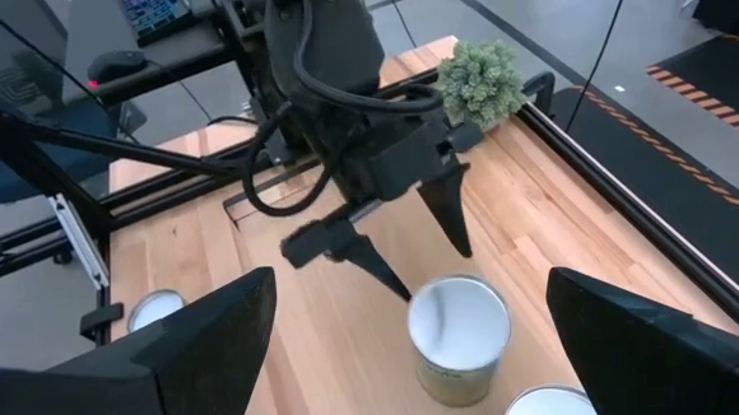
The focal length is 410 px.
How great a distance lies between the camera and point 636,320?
0.074 metres

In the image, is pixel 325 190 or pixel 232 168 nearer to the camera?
pixel 325 190

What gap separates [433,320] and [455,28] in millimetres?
2612

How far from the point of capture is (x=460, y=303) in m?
0.270

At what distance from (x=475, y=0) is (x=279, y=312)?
9.419 feet

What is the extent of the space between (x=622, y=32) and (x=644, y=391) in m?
2.785

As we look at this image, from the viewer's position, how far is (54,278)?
1.792 meters

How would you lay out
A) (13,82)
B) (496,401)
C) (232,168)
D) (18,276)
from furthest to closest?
1. (18,276)
2. (13,82)
3. (232,168)
4. (496,401)

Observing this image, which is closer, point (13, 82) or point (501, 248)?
point (501, 248)

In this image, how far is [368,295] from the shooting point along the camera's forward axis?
39.2 centimetres

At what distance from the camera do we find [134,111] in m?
1.870

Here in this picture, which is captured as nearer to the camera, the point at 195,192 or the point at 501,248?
the point at 501,248

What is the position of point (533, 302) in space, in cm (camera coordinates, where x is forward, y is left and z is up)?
(51.5, -20.8, -12.0)

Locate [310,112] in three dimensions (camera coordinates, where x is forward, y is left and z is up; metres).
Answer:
(0.276, 0.039, 0.063)

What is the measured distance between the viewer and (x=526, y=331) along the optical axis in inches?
13.67

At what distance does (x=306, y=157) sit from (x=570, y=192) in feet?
1.425

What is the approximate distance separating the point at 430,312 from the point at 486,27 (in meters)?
2.616

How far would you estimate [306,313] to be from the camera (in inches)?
15.36

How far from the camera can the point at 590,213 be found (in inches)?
23.00

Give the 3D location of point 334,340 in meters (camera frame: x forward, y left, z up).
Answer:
(0.369, 0.031, -0.120)

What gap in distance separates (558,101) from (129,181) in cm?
186.2

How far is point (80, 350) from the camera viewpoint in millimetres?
1539

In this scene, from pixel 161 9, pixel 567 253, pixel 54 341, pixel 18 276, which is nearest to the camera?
pixel 567 253
